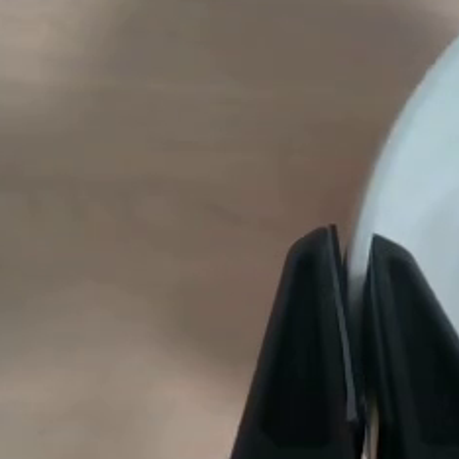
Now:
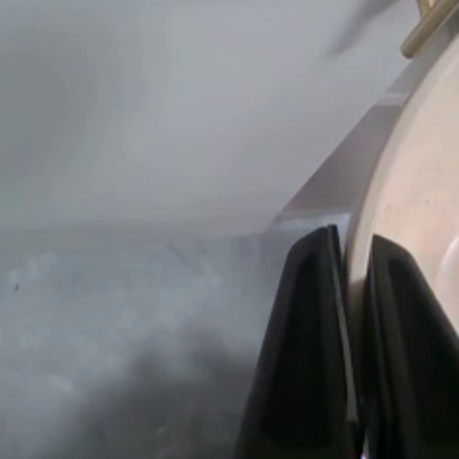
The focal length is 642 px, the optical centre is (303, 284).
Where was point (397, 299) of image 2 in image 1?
on the gripper
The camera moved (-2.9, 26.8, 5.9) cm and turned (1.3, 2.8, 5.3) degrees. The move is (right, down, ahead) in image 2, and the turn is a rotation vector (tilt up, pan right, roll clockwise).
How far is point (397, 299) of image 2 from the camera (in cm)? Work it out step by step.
In image 1: it moves with the camera, so can't triangulate
Estimated depth ~ 9.6 cm
